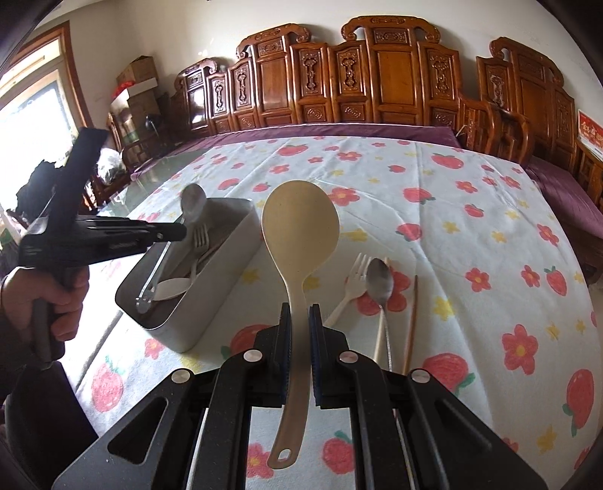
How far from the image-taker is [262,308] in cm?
23.9

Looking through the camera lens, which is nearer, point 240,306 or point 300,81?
point 240,306

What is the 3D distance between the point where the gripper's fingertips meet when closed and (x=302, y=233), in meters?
0.052

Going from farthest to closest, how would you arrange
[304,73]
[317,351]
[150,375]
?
[304,73]
[150,375]
[317,351]

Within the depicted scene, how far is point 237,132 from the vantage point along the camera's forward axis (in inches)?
51.97

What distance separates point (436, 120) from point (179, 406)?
4.229ft

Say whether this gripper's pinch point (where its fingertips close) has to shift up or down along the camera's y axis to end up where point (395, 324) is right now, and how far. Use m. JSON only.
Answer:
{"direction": "down", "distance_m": 0.029}

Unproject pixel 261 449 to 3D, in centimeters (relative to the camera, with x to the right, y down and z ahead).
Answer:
(-3.1, 15.8, 13.7)

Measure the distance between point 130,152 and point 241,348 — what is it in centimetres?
186.6

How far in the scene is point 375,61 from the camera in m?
0.820

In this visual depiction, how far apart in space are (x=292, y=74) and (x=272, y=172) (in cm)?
102.0

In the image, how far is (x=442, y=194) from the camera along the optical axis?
12.80 inches

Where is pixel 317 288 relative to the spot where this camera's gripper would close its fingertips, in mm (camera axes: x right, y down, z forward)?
(17, 0, 115)

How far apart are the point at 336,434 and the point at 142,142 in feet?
6.670

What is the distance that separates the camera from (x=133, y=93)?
45.72 inches

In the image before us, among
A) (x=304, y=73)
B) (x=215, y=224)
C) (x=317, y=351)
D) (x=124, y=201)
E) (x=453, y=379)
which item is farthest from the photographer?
(x=304, y=73)

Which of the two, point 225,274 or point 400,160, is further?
point 400,160

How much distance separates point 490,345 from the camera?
153 millimetres

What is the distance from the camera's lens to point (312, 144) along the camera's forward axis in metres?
0.566

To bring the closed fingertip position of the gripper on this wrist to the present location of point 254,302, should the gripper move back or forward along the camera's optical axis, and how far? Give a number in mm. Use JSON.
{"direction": "forward", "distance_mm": 118}

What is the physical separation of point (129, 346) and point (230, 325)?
0.153m

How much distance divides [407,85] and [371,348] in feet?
3.977

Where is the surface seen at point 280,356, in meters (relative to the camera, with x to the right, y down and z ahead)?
(-0.007, 0.038, 0.081)

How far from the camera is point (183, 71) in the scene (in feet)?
4.055

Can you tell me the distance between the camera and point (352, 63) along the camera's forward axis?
2.887 ft

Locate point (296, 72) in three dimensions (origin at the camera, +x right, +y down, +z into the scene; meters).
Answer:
(-0.019, -1.029, 1.019)

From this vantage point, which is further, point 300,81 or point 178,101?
point 178,101
